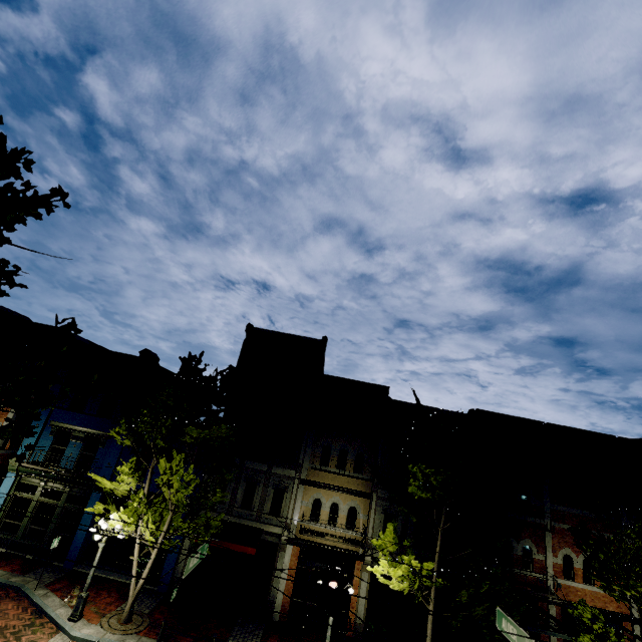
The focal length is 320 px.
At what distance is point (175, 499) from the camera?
1405 cm

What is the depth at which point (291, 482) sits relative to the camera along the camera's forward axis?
59.1 feet

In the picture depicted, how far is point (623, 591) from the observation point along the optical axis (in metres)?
12.5

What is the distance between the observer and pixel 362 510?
17.6m

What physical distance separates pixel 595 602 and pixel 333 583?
1697cm

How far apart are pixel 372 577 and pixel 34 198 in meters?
20.2

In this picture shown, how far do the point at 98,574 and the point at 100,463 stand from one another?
17.2ft

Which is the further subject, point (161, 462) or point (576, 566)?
point (576, 566)

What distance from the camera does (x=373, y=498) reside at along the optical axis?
1744cm

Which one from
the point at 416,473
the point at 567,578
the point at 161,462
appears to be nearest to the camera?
the point at 416,473

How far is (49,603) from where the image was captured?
43.4 ft

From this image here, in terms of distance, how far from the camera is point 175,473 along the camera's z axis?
1387 centimetres

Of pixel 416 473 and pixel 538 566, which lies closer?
pixel 416 473

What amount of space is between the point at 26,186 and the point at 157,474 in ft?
63.6

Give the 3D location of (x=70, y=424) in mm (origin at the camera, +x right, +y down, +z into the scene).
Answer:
(-14595, 6054, 18719)

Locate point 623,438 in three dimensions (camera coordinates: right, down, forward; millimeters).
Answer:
(17357, 6764, 18422)

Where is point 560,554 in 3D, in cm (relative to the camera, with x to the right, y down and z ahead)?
(1247, 1216, 1673)

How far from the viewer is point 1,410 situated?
18406 millimetres

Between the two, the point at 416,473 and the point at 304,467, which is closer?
the point at 416,473

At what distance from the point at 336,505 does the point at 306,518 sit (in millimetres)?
1764

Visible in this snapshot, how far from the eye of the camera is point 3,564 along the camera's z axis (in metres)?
15.4

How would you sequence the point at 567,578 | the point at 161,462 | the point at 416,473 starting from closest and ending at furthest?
1. the point at 416,473
2. the point at 161,462
3. the point at 567,578

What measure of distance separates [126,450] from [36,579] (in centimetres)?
604
